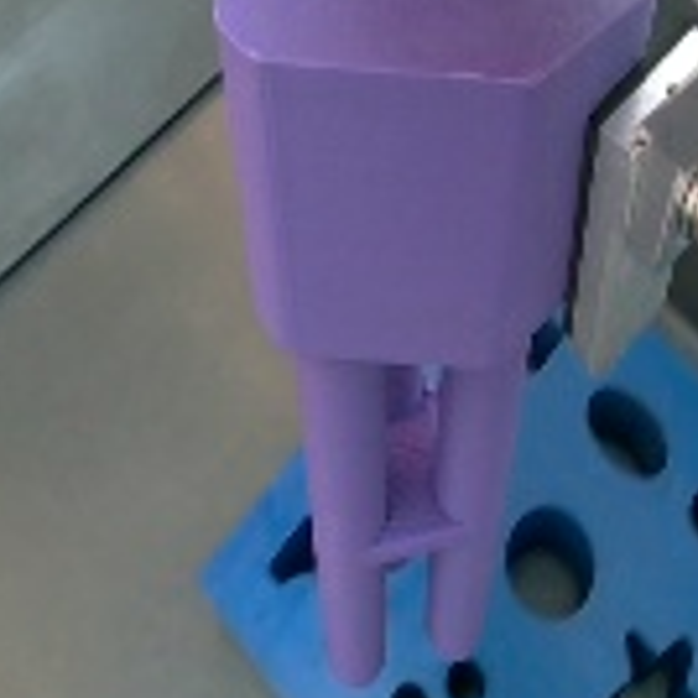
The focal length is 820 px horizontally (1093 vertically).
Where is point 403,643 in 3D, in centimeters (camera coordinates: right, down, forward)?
(2.6, 10.1, 37.2)

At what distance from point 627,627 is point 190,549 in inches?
9.26

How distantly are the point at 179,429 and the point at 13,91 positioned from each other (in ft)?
0.640

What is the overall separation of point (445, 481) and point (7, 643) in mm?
360

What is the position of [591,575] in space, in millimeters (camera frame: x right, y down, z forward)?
(118, 83, 383)

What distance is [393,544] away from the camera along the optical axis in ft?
0.562

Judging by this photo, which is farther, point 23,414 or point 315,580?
point 23,414

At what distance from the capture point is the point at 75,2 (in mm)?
541

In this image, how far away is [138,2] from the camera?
1.821 feet

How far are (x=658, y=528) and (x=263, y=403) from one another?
23.0cm

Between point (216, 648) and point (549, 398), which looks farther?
point (216, 648)

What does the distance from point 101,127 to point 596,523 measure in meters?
0.369

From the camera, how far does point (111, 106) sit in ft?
1.814

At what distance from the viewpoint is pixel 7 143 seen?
531 millimetres

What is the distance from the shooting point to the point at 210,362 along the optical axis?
500mm

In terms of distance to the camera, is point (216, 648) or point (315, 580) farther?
point (216, 648)

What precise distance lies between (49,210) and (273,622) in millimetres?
273

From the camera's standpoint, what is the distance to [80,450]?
0.489 metres

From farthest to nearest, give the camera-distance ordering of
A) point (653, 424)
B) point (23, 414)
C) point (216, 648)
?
1. point (23, 414)
2. point (216, 648)
3. point (653, 424)

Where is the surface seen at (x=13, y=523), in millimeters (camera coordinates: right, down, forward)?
(-185, 73, 478)

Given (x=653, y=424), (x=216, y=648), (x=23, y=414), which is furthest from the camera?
(x=23, y=414)

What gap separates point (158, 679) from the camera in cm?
43.5

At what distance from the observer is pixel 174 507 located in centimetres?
46.9
